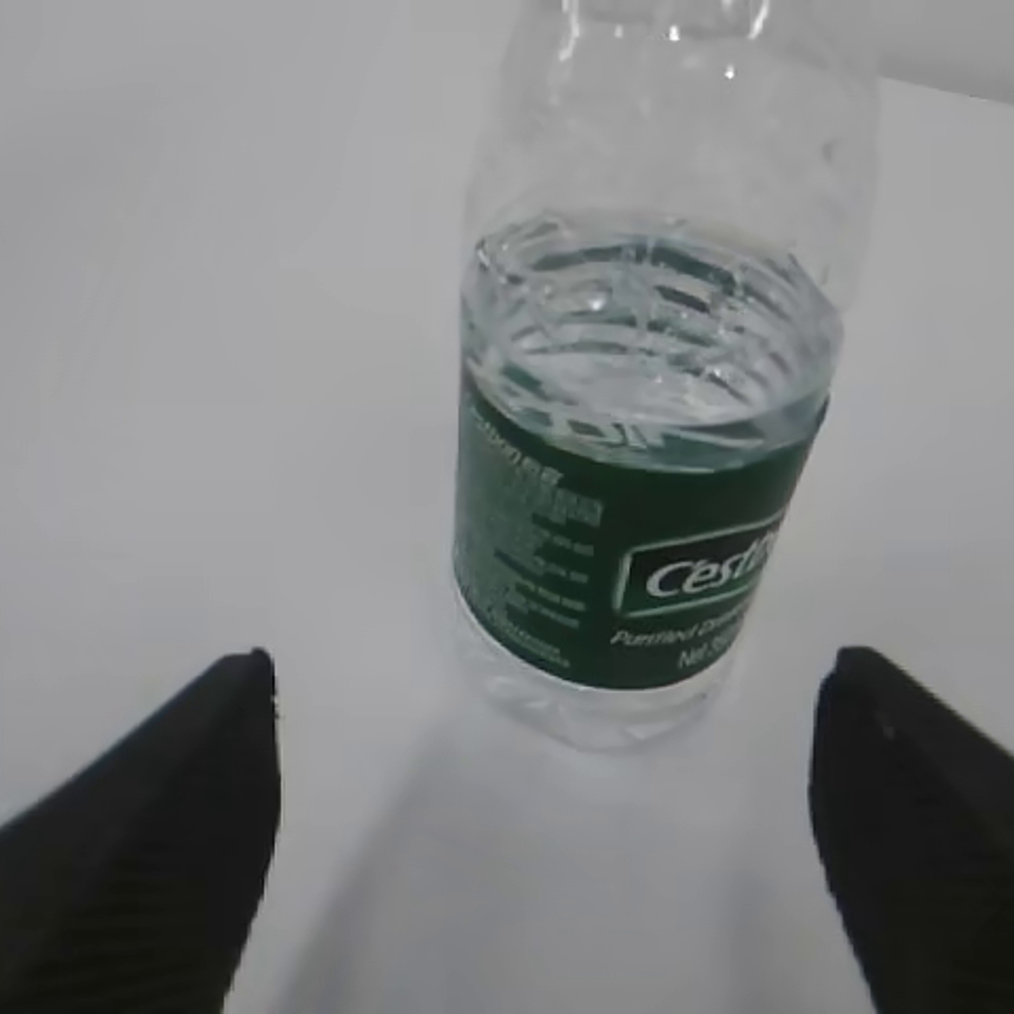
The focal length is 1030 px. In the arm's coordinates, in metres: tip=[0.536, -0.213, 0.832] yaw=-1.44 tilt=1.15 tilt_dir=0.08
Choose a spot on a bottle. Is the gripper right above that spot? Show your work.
Bottle: pixel (674, 184)
Where the gripper would land: (489, 917)
Gap right in the picture ~ 0.066 m
Gap up in the picture ~ 0.263 m
Picture right, in the arm's axes = (cos(yaw), sin(yaw)) = (cos(-1.44), sin(-1.44)) = (0.130, -0.991)
Picture up, in the arm's axes = (-sin(yaw), cos(yaw)) = (0.991, 0.130)
Move = gap right * picture right + gap up * picture up = 0.066 * (0.130, -0.991) + 0.263 * (0.991, 0.130) = (0.269, -0.031) m
Goal = tip + move = (0.536, -0.213) + (0.269, -0.031) = (0.805, -0.244) m
Distance to move = sqrt(0.269**2 + (-0.031)**2) = 0.271 m
Lined up (within 0.02 m)? 0.271 >= 0.02, so no
